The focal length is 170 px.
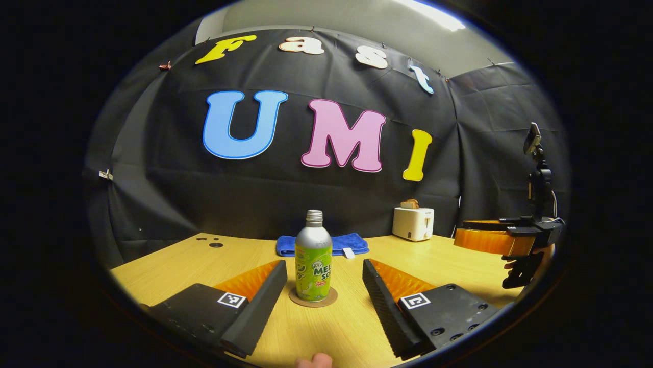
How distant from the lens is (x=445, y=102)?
2.557ft

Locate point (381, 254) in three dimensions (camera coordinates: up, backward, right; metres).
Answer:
(-0.256, -0.495, 0.172)

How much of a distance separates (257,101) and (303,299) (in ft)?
2.231

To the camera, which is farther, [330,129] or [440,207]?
[440,207]

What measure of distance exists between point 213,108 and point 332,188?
1.977 feet

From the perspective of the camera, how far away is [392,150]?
0.700m

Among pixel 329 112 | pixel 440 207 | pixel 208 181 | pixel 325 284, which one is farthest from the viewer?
pixel 440 207

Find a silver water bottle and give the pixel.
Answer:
[313,260]

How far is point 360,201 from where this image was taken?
68.0cm

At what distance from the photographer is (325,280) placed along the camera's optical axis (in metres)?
0.223

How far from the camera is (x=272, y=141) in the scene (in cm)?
53.4

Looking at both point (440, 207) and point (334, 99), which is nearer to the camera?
point (334, 99)

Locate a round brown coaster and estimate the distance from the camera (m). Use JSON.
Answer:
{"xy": [313, 301], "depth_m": 0.214}

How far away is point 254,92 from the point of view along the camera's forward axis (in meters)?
0.487

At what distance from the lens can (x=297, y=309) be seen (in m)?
0.190

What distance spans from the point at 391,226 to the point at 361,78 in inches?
32.74

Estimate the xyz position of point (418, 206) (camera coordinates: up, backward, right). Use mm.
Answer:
(-116, -789, 473)

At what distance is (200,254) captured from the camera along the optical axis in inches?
12.66

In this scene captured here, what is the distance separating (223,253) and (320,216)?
0.375m
